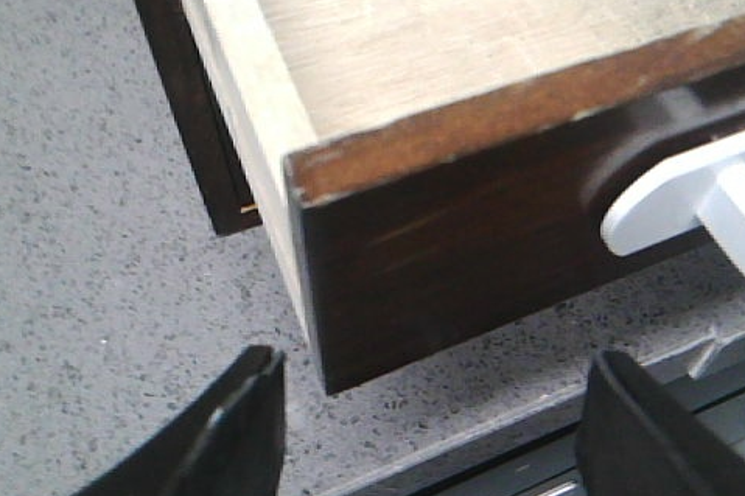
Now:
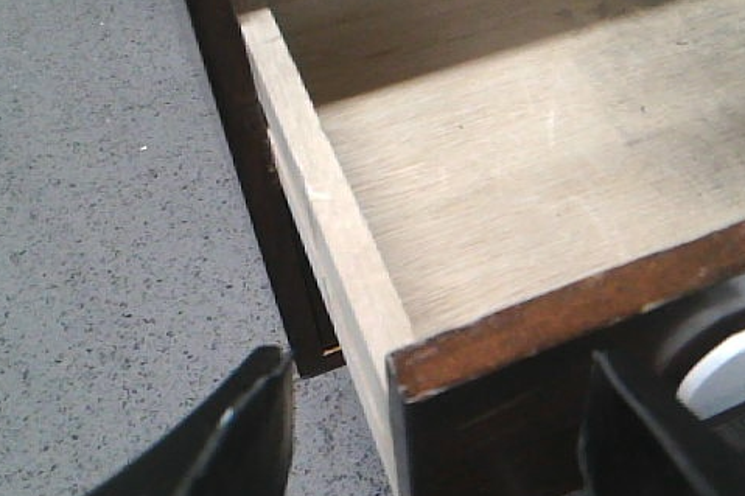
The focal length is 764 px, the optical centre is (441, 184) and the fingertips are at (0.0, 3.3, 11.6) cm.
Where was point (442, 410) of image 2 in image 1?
[346, 223]
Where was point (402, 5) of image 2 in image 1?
out of view
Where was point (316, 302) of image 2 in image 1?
[228, 150]
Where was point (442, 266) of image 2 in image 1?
[363, 104]
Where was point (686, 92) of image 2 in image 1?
out of view
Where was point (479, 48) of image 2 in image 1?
out of view
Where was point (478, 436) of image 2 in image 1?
[384, 254]
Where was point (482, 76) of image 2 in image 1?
out of view
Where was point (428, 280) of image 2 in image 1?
[347, 118]
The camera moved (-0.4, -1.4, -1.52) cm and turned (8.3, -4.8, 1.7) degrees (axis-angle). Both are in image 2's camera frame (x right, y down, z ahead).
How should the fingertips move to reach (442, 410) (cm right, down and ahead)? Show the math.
Same point in image 1: (346, 223)
Lens distortion: small
Without the rotation = (346, 223) rotated by (-8.3, 4.8, -1.7) degrees = (412, 337)
Parallax in y = 337 - 410 = -73 px
Pixels from centre = 337 - 184 = 153 px
Depth = (focal length * move down - pixels from centre * move ahead) / parallax = (764 * (-1.4) - 153 * (-1.52)) / (-73) = (-1069.6 - (-232.56)) / (-73) = -837.04 / (-73) = 11.5 cm
Right of the camera = (x - centre x) * depth / focal length = (442 - 441) * 11.5 / 764 = 0.0 cm
Down from the camera = (y - centre y) * depth / focal length = (410 - 184) * 11.5 / 764 = 3.4 cm
From the fingertips = (right, down, depth) - fingertips = (0.0, 3.4, 11.5) - (0.0, 3.3, 11.6) = (0.0, 0.1, -0.1) cm
Between the fingers? yes
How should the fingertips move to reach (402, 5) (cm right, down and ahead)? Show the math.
Same point in image 1: out of view, so can't triangulate
Depth: about 28.6 cm
Right of the camera = (x - centre x) * depth / focal length = (402 - 441) * 28.6 / 764 = -1.5 cm
Down from the camera = (y - centre y) * depth / focal length = (5 - 184) * 28.6 / 764 = -6.7 cm
From the fingertips = (right, down, depth) - fingertips = (-1.5, -6.7, 28.6) - (0.0, 3.3, 11.6) = (-1.5, -10.0, 17.0) cm
Between the fingers? no
